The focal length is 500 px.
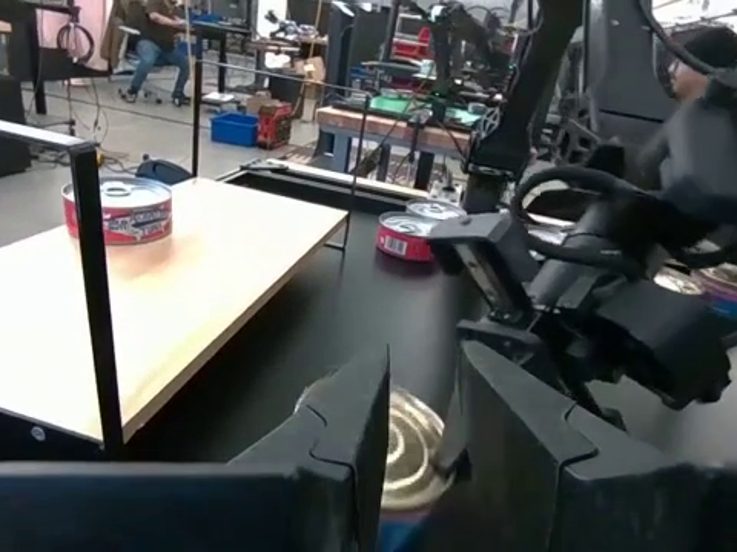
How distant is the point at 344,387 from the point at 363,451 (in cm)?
1.8

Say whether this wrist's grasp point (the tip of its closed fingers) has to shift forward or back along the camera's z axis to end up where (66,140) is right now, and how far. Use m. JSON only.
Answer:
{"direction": "forward", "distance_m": 0.067}

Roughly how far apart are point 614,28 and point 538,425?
0.374 meters

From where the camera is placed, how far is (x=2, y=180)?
3162mm

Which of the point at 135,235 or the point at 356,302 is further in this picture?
the point at 356,302

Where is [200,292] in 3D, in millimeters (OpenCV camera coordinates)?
(-124, 12, 373)

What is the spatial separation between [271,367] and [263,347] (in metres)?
0.029

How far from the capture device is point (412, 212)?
26.60 inches

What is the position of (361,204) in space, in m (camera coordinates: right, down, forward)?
(-0.010, -0.110, 0.770)

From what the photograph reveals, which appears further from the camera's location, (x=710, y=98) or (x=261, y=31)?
(x=261, y=31)

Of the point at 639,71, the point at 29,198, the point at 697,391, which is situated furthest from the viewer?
the point at 29,198

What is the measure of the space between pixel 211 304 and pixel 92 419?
0.131 m

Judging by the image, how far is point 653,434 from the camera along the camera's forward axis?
362 mm

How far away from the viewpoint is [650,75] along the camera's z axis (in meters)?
0.336

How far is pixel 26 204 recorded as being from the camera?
2.856 m

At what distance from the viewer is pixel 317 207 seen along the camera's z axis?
1.938 ft

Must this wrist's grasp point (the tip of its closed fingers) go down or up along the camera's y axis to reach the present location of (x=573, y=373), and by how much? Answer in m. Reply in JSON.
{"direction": "down", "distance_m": 0.033}

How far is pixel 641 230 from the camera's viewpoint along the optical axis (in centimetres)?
26.1

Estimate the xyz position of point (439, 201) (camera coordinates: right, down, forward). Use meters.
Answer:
(0.107, -0.111, 0.745)

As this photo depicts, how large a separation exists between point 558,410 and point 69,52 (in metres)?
4.640

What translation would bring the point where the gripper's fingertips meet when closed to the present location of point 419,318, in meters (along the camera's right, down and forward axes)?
(0.035, 0.020, 0.361)

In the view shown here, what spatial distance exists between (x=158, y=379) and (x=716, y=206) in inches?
11.49

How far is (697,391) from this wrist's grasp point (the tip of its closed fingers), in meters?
0.190

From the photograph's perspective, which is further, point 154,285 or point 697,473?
point 154,285

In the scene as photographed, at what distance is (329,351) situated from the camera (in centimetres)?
39.7

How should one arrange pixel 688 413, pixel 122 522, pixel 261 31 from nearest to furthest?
pixel 122 522
pixel 688 413
pixel 261 31

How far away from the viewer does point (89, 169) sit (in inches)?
7.10
